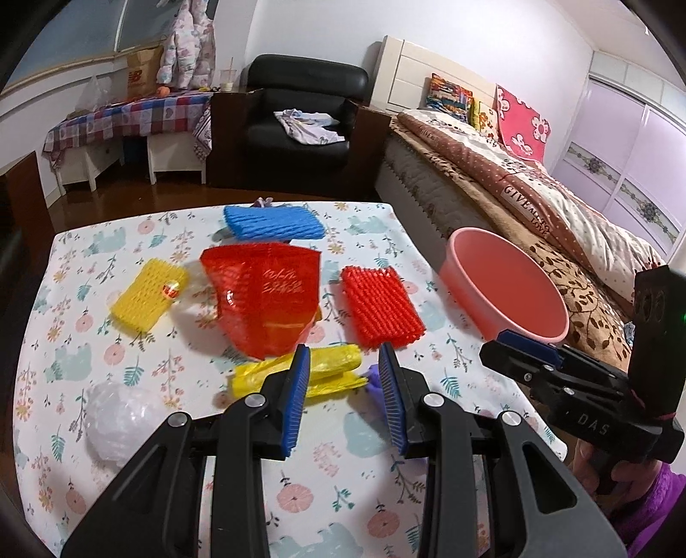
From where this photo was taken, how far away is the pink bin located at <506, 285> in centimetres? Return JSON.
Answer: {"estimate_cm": 41}
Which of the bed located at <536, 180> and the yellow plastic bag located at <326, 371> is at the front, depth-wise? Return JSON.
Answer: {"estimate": "yellow plastic bag"}
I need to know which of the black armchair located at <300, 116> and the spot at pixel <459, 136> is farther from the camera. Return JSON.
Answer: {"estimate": "black armchair located at <300, 116>"}
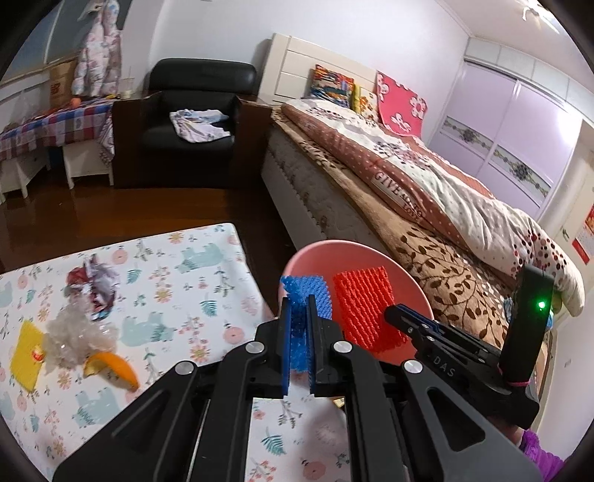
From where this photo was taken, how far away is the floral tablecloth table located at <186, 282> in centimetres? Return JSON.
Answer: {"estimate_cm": 25}
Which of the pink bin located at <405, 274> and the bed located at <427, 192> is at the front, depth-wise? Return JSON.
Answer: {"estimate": "pink bin"}
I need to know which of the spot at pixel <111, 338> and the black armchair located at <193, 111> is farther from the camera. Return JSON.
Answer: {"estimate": "black armchair located at <193, 111>"}
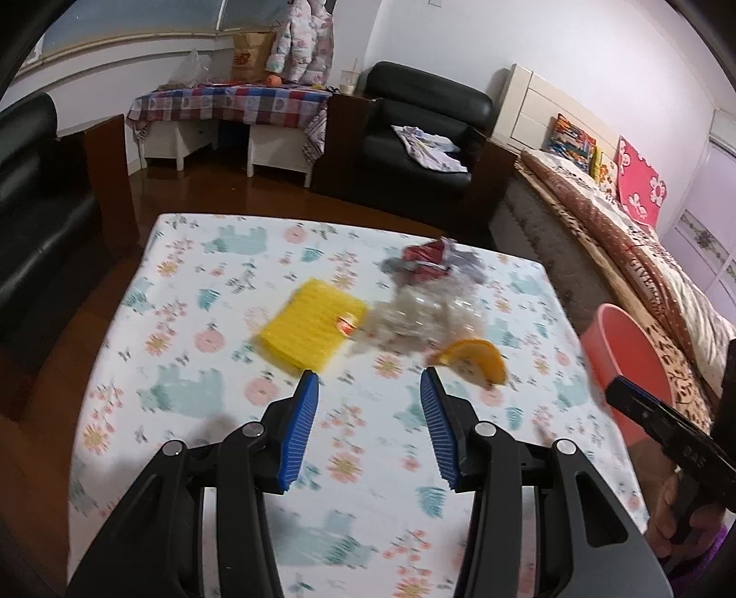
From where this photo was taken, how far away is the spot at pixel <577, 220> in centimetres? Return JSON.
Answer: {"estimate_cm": 74}
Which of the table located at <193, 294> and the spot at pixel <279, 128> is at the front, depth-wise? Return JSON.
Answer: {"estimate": "table located at <193, 294>"}
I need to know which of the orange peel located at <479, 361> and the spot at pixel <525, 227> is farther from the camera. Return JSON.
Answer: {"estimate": "spot at pixel <525, 227>"}
